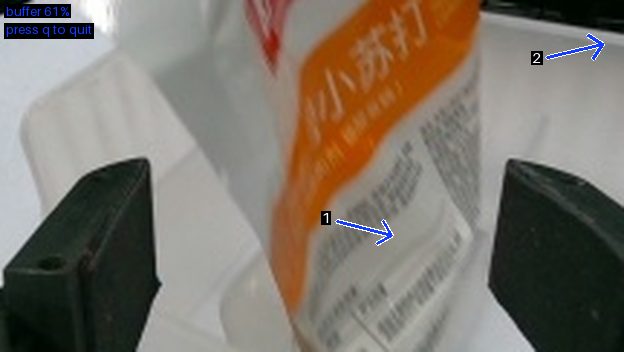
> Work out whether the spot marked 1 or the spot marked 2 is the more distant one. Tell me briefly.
My answer is the spot marked 2.
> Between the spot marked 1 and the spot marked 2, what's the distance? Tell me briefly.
Approximately 11.2 cm.
